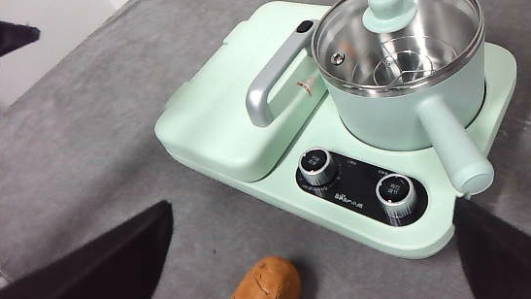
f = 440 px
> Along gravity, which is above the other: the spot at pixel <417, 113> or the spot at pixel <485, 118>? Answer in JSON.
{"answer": "spot at pixel <417, 113>"}
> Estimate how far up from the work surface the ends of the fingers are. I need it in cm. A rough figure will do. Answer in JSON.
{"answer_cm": 30}
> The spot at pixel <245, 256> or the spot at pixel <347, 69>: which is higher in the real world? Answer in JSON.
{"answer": "spot at pixel <347, 69>"}
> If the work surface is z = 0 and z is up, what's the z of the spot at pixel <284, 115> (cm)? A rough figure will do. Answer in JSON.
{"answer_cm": 8}
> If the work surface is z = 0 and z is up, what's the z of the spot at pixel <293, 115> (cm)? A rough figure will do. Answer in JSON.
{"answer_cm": 8}
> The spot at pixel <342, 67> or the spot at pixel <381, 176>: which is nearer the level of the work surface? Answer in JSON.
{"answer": "spot at pixel <381, 176>"}
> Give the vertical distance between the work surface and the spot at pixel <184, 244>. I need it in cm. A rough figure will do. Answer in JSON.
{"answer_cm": 0}
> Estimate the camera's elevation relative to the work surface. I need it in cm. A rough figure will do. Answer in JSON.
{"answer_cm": 40}
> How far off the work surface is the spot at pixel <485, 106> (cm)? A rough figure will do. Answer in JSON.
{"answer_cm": 6}
